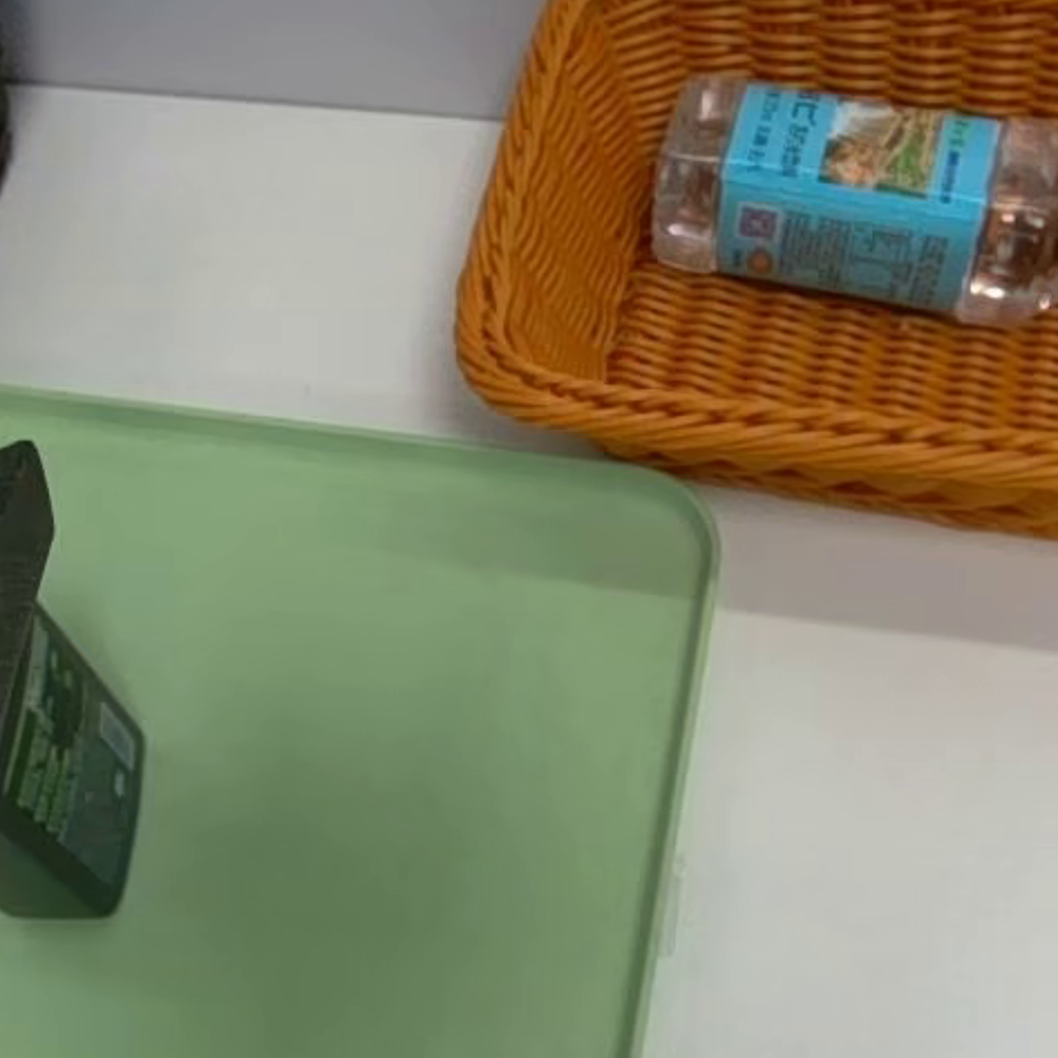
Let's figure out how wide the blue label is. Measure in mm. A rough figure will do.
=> Approximately 84 millimeters
